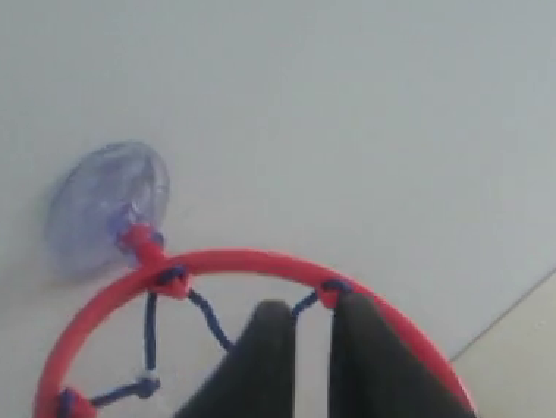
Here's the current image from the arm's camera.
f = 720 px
- Which is closest to the camera between the surface at (170, 79) and the surface at (113, 382)?
= surface at (170, 79)
- Camera-wise, the surface at (518, 203) or the surface at (28, 407), which is closer?
= surface at (28, 407)
- What depth does the camera see the surface at (31, 138) at (centimeters)? A rough figure will do. Leave out the unit.
= 17
- I wonder if the surface at (97, 257) is further away from the camera than the surface at (59, 121). Return a boolean.
= true
- Need depth of the suction cup at (109, 204) from the camera. Report lengths in centimeters. A rough figure will do. Leave out the unit.
= 19
